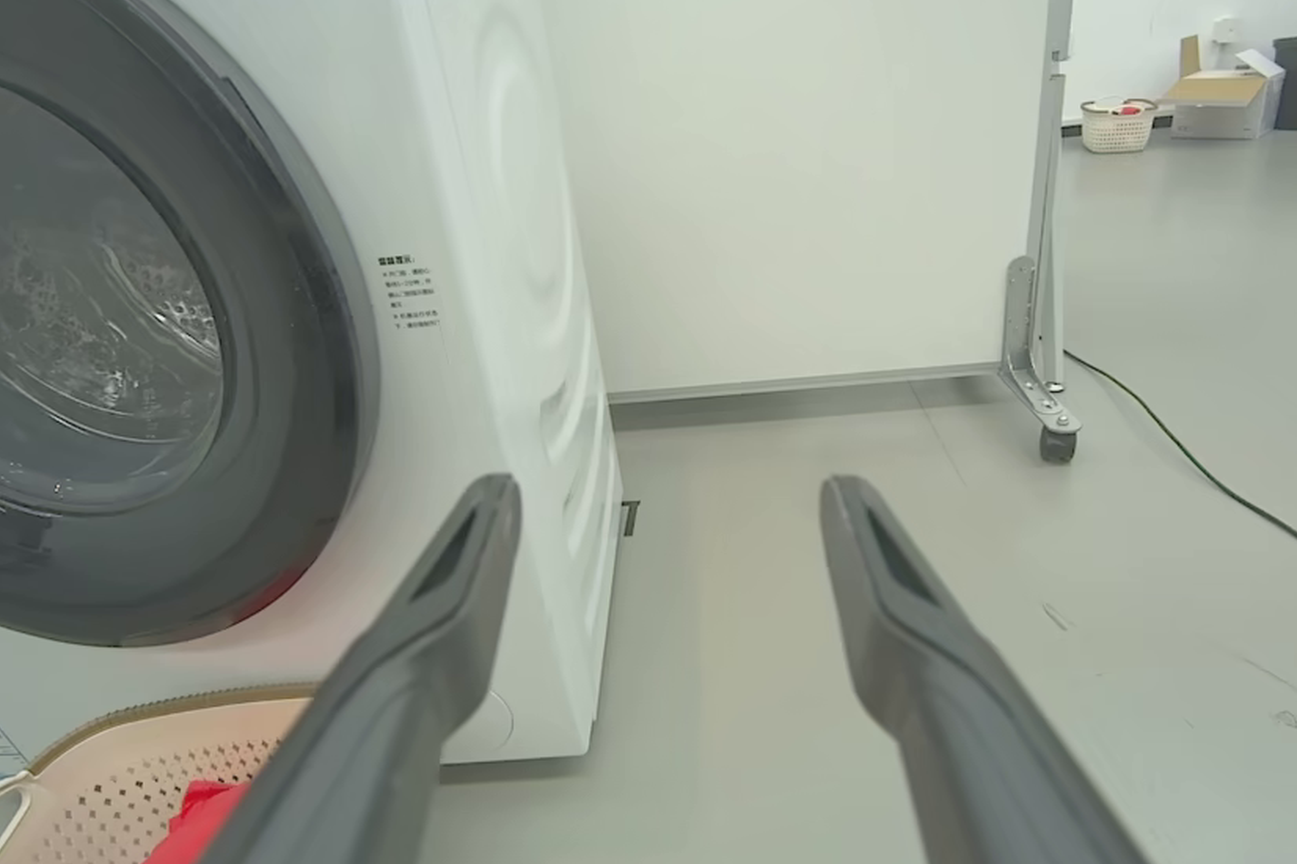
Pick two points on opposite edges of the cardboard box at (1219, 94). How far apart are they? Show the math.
Real size ≈ 34.1 cm
Endpoints: (1176, 84), (1275, 109)
Size in the image = sqrt((1275 - 1176)^2 + (109 - 84)^2) = 102 px
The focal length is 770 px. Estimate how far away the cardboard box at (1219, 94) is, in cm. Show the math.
Depth = focal length * real size / size in the image = 770 * 34.1 / 102 = 257.4 cm
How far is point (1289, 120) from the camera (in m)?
2.705
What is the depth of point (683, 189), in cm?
101.2
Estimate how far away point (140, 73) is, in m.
0.354
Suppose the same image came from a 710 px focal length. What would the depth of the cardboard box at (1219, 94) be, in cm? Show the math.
Depth = focal length * real size / size in the image = 710 * 34.1 / 102 = 237.4 cm
